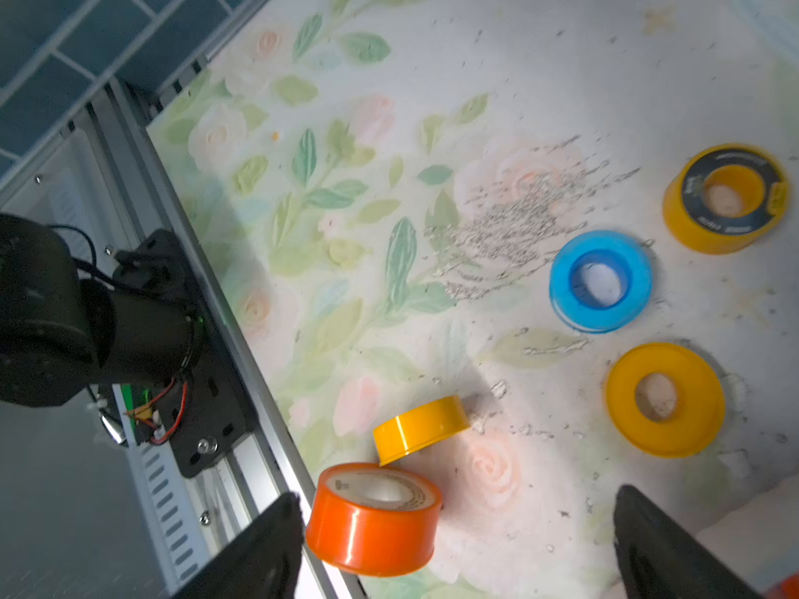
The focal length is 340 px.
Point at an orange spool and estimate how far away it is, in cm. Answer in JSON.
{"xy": [376, 508], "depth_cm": 16.4}
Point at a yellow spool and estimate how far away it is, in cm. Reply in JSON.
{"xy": [739, 169], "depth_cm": 18.9}
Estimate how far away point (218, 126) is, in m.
0.33
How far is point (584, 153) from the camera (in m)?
0.23
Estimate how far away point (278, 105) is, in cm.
30.9
